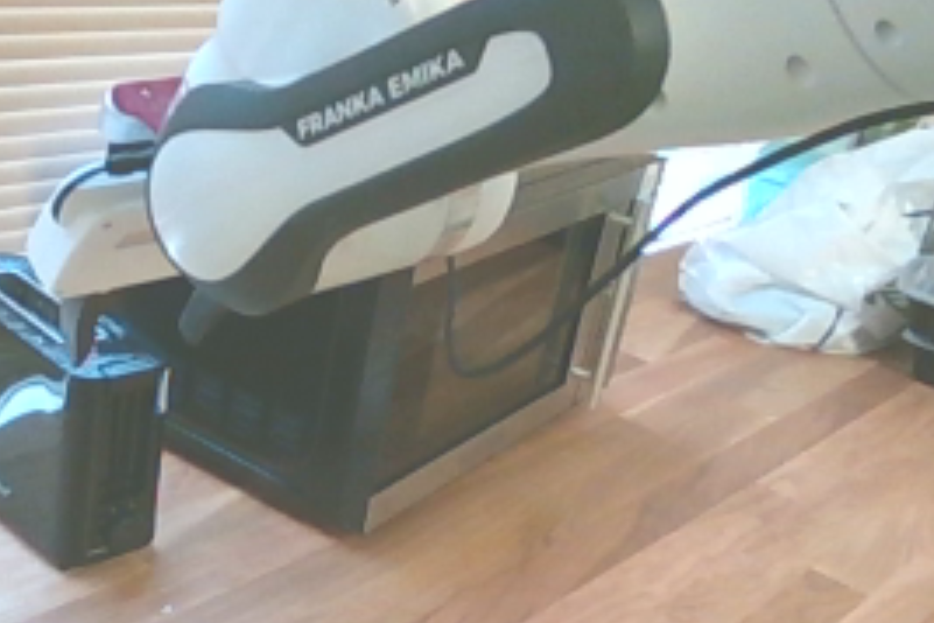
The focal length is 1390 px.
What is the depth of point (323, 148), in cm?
53.2
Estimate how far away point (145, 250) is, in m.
0.75
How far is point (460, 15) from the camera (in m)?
0.48
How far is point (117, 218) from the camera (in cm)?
71.1
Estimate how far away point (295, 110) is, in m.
0.54
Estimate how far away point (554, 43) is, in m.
0.46
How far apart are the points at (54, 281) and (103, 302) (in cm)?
6.2
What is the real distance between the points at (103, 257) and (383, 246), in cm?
19.3
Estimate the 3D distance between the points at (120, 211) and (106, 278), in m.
0.06
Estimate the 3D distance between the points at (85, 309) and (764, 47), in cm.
45.4
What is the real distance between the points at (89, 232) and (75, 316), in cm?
11.7
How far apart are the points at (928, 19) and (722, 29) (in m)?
0.06
